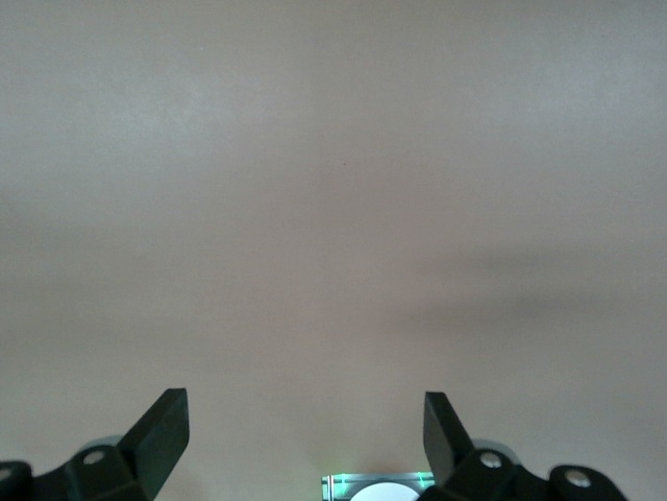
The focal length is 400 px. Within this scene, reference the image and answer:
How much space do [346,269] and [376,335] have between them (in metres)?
0.12

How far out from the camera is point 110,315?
0.62m

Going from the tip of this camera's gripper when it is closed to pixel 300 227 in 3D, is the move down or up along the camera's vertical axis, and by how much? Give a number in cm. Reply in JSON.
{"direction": "up", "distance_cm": 9.6}

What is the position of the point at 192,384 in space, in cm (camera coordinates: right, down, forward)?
(-23.2, 21.3, 64.6)

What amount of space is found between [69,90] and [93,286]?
0.28 meters

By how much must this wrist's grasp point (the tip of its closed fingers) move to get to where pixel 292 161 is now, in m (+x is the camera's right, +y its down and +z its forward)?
(-0.051, -0.187, 0.403)

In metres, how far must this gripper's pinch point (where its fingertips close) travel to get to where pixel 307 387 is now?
0.51

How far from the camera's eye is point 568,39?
1.740ft

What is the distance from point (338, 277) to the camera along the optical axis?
607 mm

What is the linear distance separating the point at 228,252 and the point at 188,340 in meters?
0.16

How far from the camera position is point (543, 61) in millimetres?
537

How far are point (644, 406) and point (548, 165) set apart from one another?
0.44 metres

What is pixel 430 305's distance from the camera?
24.33 inches

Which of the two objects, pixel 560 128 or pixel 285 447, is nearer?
pixel 560 128

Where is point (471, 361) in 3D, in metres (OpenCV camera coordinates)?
(0.215, 0.174, 0.639)

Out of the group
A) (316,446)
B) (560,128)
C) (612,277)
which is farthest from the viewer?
(316,446)

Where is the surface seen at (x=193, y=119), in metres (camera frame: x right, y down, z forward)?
(-0.197, -0.182, 0.553)

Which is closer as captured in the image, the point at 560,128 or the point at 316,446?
the point at 560,128

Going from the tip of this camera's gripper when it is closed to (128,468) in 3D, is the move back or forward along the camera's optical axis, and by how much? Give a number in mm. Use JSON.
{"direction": "back", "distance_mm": 55}

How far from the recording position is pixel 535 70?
1.770 feet

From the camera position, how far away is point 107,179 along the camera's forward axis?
1.873ft

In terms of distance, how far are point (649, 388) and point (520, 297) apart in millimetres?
276

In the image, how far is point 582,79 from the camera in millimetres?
542

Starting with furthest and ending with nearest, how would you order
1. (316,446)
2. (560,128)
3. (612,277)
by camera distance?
1. (316,446)
2. (612,277)
3. (560,128)

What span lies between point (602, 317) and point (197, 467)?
0.71 metres

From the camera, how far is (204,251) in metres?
0.60
